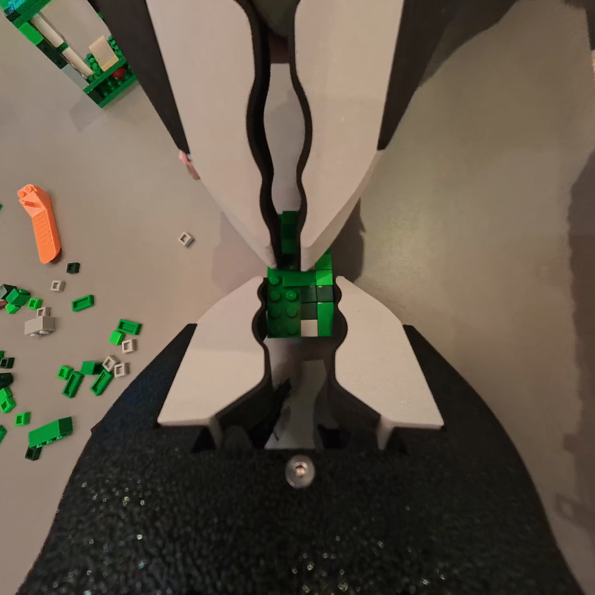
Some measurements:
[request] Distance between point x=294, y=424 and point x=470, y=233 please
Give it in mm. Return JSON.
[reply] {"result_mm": 143}
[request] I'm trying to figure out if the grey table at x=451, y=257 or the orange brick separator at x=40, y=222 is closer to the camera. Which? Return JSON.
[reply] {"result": "grey table"}
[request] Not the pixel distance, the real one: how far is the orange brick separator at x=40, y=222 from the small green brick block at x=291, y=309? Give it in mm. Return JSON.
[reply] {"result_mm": 230}
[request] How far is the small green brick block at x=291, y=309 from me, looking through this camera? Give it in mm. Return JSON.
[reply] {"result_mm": 119}
